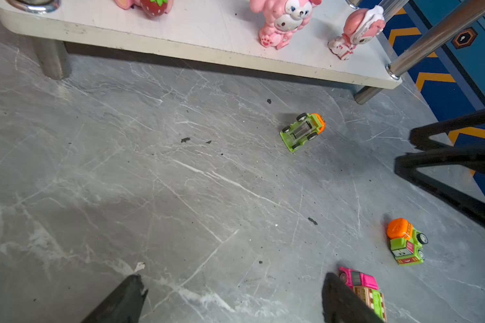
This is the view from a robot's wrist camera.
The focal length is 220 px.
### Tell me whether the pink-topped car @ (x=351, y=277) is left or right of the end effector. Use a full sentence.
Horizontally, the pink-topped car @ (x=351, y=277) is offset from the gripper to the right.

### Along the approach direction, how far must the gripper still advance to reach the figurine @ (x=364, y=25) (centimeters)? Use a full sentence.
The fingertips would come level with the figurine @ (x=364, y=25) after a forward move of 23.6 centimeters.

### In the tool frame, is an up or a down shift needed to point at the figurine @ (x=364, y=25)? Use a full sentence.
To aim directly at the figurine @ (x=364, y=25), the end effector must shift, in its own frame, up.

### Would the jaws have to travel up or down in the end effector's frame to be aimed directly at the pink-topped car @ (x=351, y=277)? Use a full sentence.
In the gripper's own frame, pointing straight at the pink-topped car @ (x=351, y=277) requires the gripper to move down.

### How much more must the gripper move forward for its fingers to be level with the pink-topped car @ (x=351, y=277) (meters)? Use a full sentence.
The approach-axis offset between the TCP and the pink-topped car @ (x=351, y=277) is 0.091 meters.

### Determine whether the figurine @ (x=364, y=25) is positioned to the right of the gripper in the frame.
Yep.

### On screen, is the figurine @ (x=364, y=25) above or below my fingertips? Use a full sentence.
In the image, the figurine @ (x=364, y=25) is above the fingertips.

